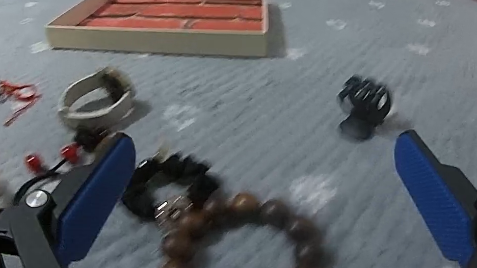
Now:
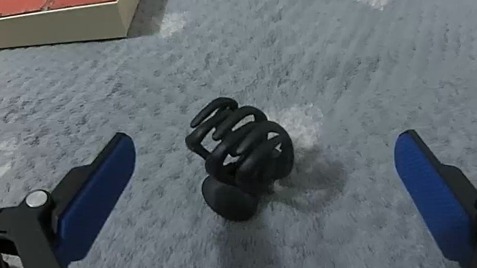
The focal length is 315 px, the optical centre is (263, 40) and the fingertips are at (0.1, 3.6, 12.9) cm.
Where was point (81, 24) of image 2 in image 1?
[232, 43]
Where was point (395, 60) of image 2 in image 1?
[434, 81]
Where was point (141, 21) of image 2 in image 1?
[272, 50]
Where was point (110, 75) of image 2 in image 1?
[263, 75]
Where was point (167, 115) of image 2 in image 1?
[309, 96]
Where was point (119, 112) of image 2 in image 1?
[276, 94]
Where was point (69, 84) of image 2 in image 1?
[231, 78]
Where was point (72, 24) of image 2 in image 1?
[224, 43]
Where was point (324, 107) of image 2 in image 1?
[396, 98]
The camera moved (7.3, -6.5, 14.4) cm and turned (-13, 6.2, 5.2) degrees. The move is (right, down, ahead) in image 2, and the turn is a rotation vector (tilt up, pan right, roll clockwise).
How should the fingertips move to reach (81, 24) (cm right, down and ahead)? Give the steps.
Match in image 1: (232, 43)
Lens distortion: too large to triangulate
Estimated depth: about 23.5 cm
Right of the camera: about -15.4 cm
Down from the camera: about -1.4 cm
Offset = (right, down, depth) - fingertips = (-15.4, -1.4, 23.5) - (0.1, 3.6, 12.9) = (-15.5, -5.0, 10.6) cm
Is that point where the fingertips would close? no
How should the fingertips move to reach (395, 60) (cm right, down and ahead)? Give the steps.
Match in image 1: (434, 81)
Lens distortion: large, but it has little effect on this depth
With the camera's turn undone = (434, 81) rotated by (13, -6.2, -5.2) degrees = (392, -4)
Parallax in y = -4 - 60 = -64 px
Pixels from centre = -4 - 40 = -44 px
Depth = (focal length * move down - pixels from centre * move ahead) / parallax = (315 * (-6.5) - (-44) * 14.4) / (-64) = (-2047.5 - (-633.6)) / (-64) = -1413.9 / (-64) = 22.1 cm
Right of the camera: about 9.9 cm
Down from the camera: about 1.5 cm
Offset = (right, down, depth) - fingertips = (9.9, 1.5, 22.1) - (0.1, 3.6, 12.9) = (9.8, -2.1, 9.2) cm
Is that point where the fingertips would close? no
